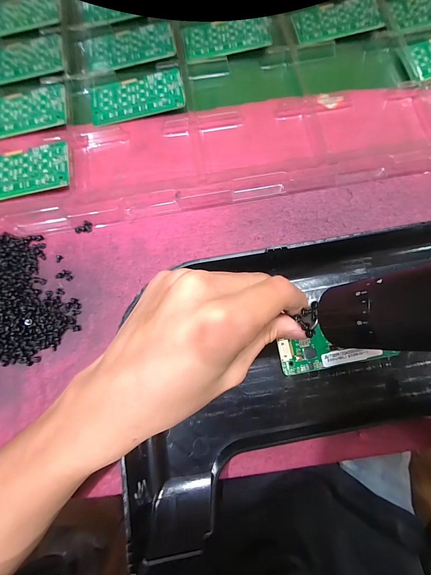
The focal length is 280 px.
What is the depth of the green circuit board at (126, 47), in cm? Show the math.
Opposite edges: (83, 59), (172, 38)
Physical size: about 10.1 cm
Size in the image = sqrt((172 - 83)^2 + (59 - 38)^2) = 91 px
Distance from the camera = focal length * physical size / size in the image = 280 * 10.1 / 91 = 31.1 cm
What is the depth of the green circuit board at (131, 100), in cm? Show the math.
Opposite edges: (90, 107), (183, 87)
Physical size: about 9.6 cm
Size in the image = sqrt((183 - 90)^2 + (107 - 87)^2) = 95 px
Distance from the camera = focal length * physical size / size in the image = 280 * 9.6 / 95 = 28.3 cm
